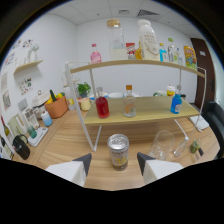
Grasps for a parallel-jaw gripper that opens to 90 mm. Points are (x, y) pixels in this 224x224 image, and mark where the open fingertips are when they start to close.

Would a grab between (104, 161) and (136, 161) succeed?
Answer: No

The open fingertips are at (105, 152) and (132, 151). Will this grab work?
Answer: Yes

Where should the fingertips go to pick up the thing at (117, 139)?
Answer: [[105, 149], [132, 146]]

